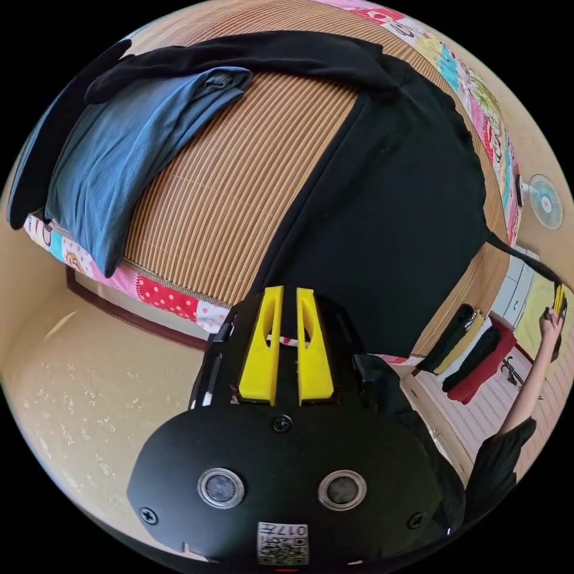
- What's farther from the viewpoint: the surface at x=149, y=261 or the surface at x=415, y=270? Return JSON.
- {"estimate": "surface at x=415, y=270"}
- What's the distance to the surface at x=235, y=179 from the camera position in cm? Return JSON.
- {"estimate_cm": 20.5}
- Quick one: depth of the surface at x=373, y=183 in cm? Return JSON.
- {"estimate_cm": 22.9}
